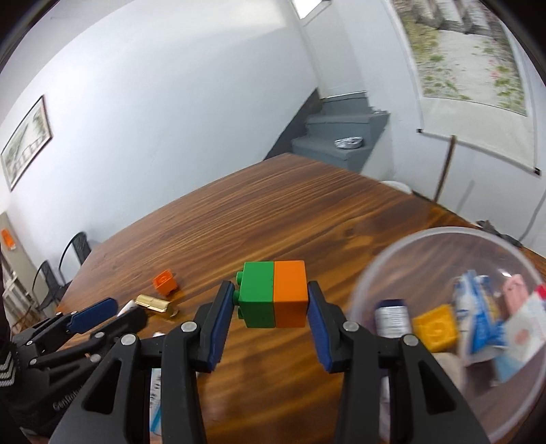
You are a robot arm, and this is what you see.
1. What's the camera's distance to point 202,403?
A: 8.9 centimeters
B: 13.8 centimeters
B
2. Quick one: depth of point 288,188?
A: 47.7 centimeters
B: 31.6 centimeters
A
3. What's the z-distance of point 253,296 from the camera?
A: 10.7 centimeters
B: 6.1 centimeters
A
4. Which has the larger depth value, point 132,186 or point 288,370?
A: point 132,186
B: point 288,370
A
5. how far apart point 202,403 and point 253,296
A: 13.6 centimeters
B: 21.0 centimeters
A
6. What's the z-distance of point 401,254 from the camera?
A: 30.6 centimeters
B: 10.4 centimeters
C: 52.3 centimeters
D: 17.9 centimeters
D
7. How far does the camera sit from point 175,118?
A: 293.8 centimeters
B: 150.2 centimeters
B
